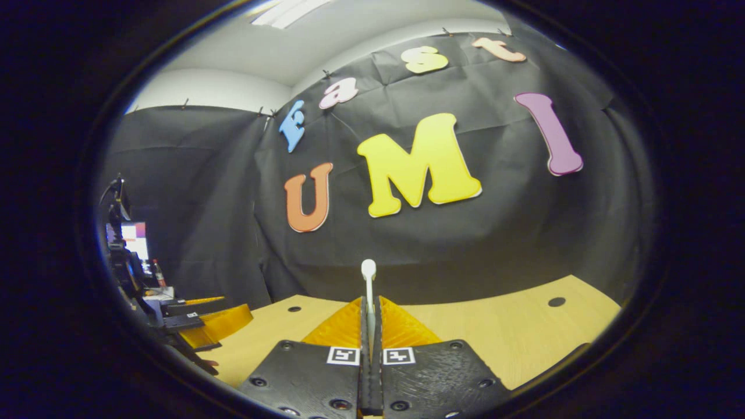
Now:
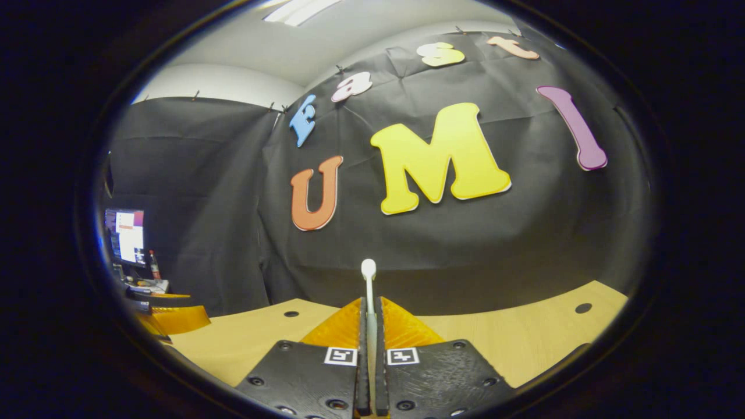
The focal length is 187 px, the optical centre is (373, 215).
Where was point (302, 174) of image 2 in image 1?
[294, 179]
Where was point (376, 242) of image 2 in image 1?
[366, 241]
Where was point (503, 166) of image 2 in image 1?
[475, 173]
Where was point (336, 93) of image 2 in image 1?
[324, 100]
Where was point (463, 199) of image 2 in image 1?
[439, 203]
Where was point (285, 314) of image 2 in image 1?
[289, 309]
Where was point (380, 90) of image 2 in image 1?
[366, 98]
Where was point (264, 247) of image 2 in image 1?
[262, 248]
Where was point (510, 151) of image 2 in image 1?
[482, 159]
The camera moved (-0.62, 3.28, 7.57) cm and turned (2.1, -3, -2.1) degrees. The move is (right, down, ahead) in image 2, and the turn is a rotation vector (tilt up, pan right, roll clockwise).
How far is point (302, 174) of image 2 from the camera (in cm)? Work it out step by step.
In image 1: (294, 179)
Lens distortion: too large to triangulate
Estimated depth ~ 78.4 cm
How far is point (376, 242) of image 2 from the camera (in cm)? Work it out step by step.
In image 1: (366, 241)
Lens distortion: small
Without the rotation = (366, 241) rotated by (-2.1, 3, 2.1) degrees = (375, 248)
Shift in y = 248 - 242 = 6 px, too small to triangulate
Estimated depth ~ 52.0 cm
